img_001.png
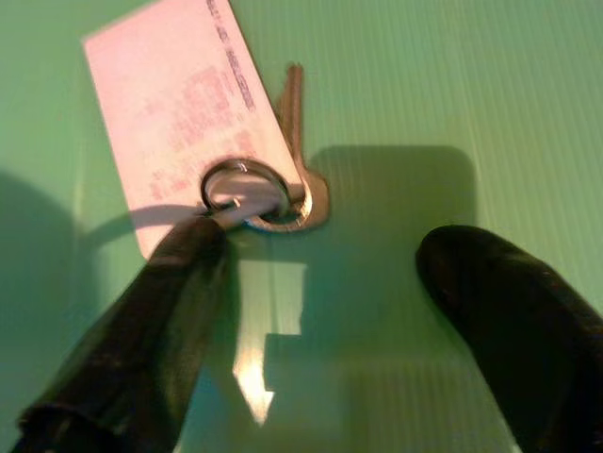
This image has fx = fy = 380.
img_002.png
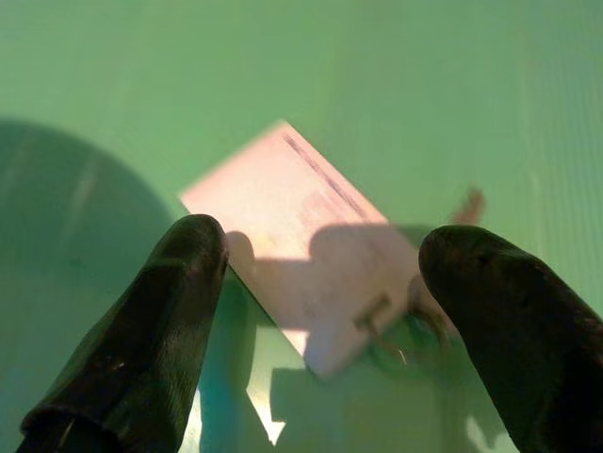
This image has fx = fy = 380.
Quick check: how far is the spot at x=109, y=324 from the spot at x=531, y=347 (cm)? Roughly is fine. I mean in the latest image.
Straight line: 7 cm.

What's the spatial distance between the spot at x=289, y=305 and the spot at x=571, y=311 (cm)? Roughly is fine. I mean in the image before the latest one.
Around 6 cm.

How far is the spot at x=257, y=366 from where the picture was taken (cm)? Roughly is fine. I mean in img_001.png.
Looks like 10 cm.

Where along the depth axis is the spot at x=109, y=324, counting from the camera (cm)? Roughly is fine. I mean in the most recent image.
That's 6 cm.

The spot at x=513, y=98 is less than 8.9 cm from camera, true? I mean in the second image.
No.

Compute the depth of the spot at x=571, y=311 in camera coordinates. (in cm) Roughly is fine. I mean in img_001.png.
It's about 6 cm away.

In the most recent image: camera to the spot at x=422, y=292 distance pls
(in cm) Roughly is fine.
It's about 12 cm away.

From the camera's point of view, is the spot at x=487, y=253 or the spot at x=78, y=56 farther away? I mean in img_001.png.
The spot at x=78, y=56 is further away.

